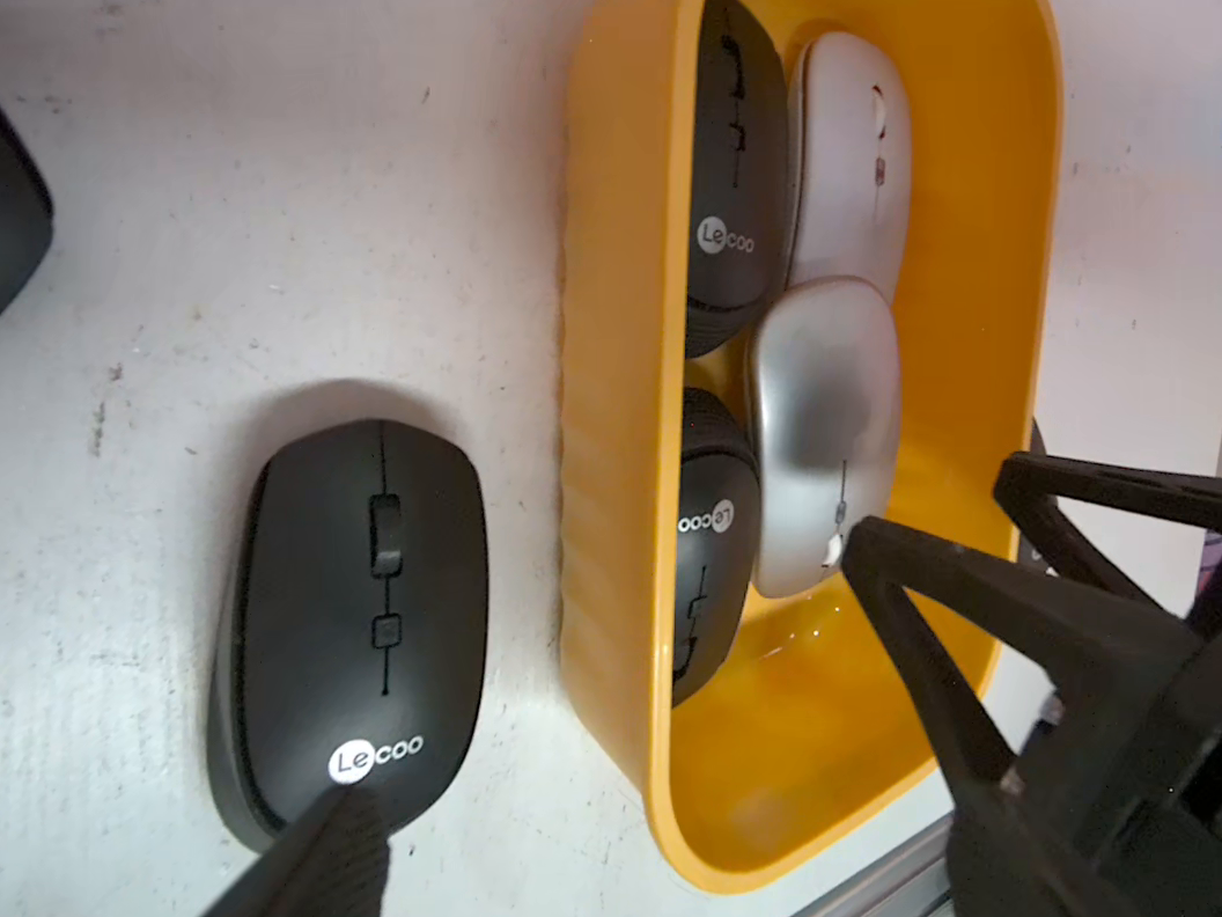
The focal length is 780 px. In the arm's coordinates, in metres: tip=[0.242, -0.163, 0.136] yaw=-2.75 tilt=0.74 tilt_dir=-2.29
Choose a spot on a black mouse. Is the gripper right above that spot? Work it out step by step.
Black mouse: pixel (352, 648)
Spot straight below the gripper: (372, 580)
Gap right in the image ≈ -0.005 m
Gap up in the image ≈ -0.013 m
Image right, in the arm's axes = (cos(yaw), sin(yaw)) = (cos(-2.75), sin(-2.75)) = (-0.924, -0.382)
Image up, in the arm's axes = (-sin(yaw), cos(yaw)) = (0.382, -0.924)
Move = gap right · image right + gap up · image up = -0.005 · (-0.924, -0.382) + (-0.013) · (0.382, -0.924) = (0.000, 0.014) m
New position = tip + move = (0.242, -0.163) + (0.000, 0.014) = (0.242, -0.149) m
Distance to move = √(0.000² + 0.014²) = 0.014 m
Lined up (within 0.02 m)? 0.014 < 0.02, so yes
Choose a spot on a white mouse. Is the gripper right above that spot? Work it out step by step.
White mouse: pixel (846, 94)
Spot straight below the gripper: (372, 580)
Gap right in the image ≈ 0.156 m
Gap up in the image ≈ 0.112 m
Image right, in the arm's axes = (cos(yaw), sin(yaw)) = (cos(-2.75), sin(-2.75)) = (-0.924, -0.382)
Image up, in the arm's axes = (-sin(yaw), cos(yaw)) = (0.382, -0.924)
Move = gap right · image right + gap up · image up = 0.156 · (-0.924, -0.382) + 0.112 · (0.382, -0.924) = (-0.101, -0.163) m
New position = tip + move = (0.242, -0.163) + (-0.101, -0.163) = (0.141, -0.326) m
Distance to move = √((-0.101)² + (-0.163)²) = 0.192 m
Lined up (within 0.02 m)? 0.192 ≥ 0.02, so no
